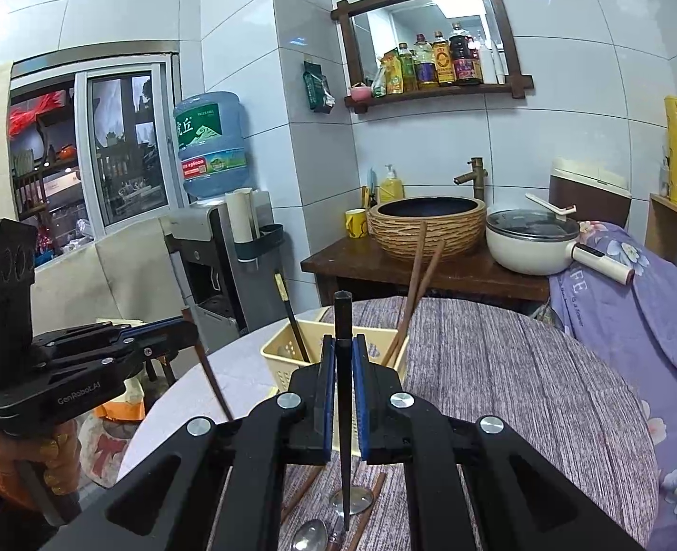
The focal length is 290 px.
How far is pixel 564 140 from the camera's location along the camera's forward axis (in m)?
0.732

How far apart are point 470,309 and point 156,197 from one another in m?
1.224

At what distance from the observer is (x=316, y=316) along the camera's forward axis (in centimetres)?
63.6

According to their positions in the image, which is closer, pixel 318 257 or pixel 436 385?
pixel 436 385

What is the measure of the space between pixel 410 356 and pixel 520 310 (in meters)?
0.406

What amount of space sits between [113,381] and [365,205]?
3.962 feet

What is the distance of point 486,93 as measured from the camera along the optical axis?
0.826m

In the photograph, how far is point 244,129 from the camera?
39.74 inches

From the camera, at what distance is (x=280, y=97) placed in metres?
0.866

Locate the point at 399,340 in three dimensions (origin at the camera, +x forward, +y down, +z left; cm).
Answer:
(28.0, 6.4, -6.0)

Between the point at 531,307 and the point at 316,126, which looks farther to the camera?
the point at 316,126

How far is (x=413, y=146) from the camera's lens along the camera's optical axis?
108.4 centimetres

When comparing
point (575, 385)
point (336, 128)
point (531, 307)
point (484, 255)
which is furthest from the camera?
point (336, 128)

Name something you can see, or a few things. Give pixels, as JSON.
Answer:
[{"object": "holder", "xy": [278, 348]}, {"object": "black chopstick", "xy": [343, 389]}]

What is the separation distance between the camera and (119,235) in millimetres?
885

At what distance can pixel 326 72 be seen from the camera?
999mm

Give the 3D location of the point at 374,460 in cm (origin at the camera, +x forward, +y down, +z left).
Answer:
(6.7, 4.9, -0.9)

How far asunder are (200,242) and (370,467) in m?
0.912
